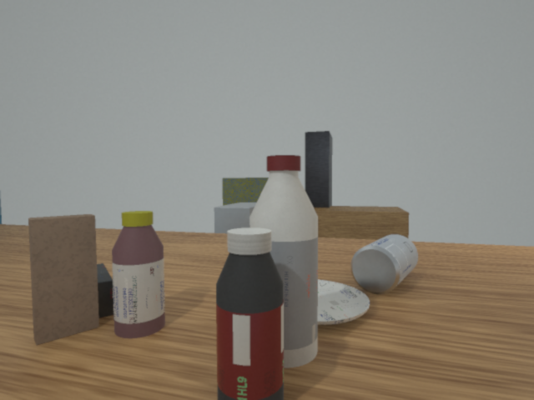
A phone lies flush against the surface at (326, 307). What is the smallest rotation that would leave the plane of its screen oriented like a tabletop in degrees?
0
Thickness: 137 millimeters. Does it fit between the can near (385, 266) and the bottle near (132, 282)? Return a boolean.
True
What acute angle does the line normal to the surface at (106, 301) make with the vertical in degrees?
90
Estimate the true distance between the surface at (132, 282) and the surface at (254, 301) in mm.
165
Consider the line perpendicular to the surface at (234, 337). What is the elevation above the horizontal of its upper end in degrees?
0
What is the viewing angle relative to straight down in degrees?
87
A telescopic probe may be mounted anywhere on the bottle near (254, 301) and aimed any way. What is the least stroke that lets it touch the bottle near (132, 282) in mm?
116
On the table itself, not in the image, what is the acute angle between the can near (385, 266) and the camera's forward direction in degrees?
37
